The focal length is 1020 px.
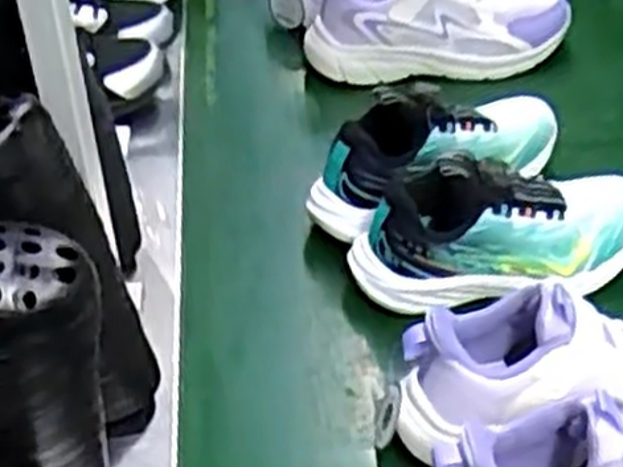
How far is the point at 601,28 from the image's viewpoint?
1.198 meters

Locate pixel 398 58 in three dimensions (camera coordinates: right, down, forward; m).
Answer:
(0.086, -0.170, 1.019)

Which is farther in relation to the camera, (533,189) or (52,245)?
(533,189)

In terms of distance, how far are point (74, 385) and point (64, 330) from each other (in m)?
0.055

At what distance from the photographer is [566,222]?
78.6 cm

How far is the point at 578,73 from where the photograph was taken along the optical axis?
1.081 metres

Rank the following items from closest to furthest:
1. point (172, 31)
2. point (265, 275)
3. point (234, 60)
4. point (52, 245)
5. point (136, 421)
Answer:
point (52, 245), point (136, 421), point (265, 275), point (172, 31), point (234, 60)

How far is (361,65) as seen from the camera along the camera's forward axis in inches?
40.35

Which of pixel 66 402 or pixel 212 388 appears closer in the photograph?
pixel 66 402

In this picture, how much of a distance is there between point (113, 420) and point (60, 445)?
0.334ft

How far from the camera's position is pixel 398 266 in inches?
30.66

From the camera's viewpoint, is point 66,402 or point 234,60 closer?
point 66,402

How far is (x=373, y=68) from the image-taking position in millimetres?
1029

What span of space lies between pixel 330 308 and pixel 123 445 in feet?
0.643

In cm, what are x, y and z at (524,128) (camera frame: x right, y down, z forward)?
(17.9, -8.7, 86.8)

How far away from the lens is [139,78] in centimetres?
94.9

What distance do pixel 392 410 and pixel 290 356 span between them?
0.389ft

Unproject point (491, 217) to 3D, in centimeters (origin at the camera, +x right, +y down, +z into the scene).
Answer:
(13.3, -1.1, 75.9)

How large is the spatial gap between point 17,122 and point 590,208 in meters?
0.449

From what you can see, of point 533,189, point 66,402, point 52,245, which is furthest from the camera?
point 533,189

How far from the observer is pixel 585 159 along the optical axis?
2.944 ft

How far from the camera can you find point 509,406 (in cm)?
64.1

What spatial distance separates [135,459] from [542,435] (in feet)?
0.890
